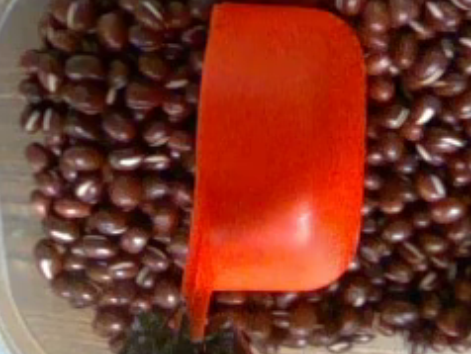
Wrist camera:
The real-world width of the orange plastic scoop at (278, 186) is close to 3.1 cm.
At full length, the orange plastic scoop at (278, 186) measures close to 5.4 cm.
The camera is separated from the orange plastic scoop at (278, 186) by 11.4 cm.
